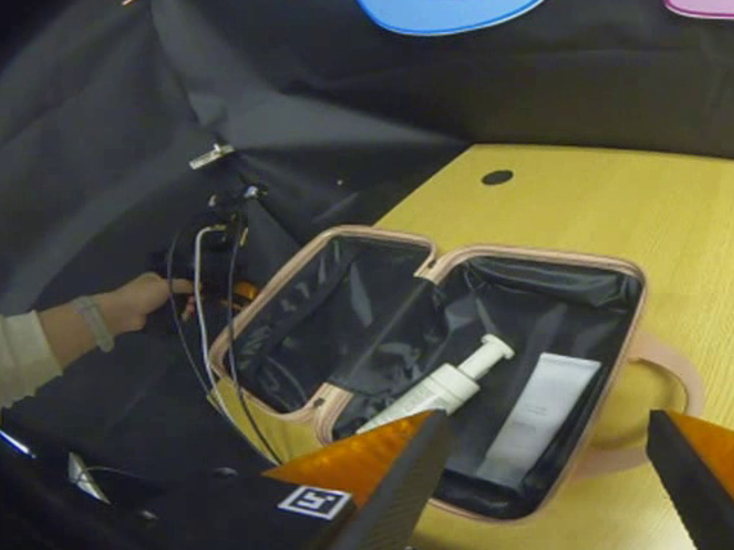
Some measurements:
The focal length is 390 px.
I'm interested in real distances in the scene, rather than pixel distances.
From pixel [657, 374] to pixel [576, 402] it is 7.8cm.
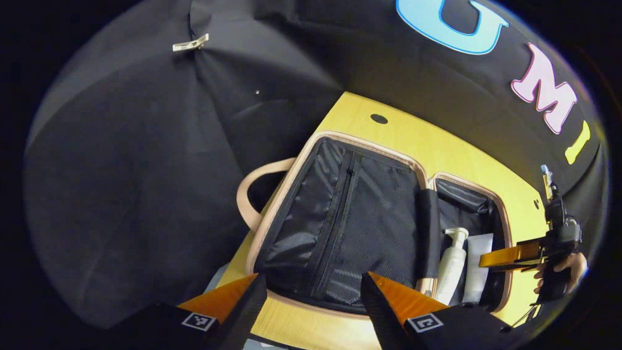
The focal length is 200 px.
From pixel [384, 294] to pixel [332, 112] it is 54.6cm.
